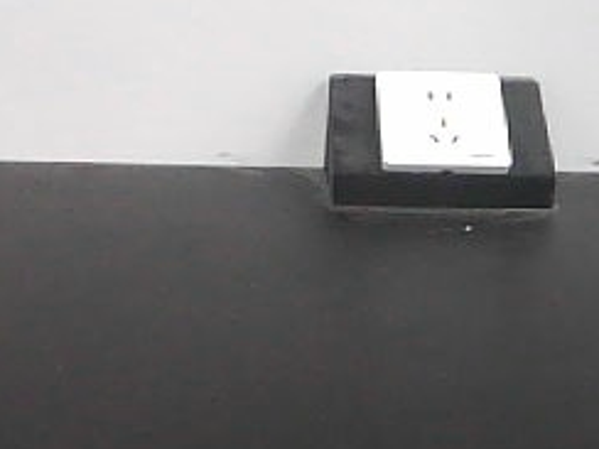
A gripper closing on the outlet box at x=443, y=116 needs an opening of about 9 cm.
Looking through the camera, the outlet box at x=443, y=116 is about 81 cm away.
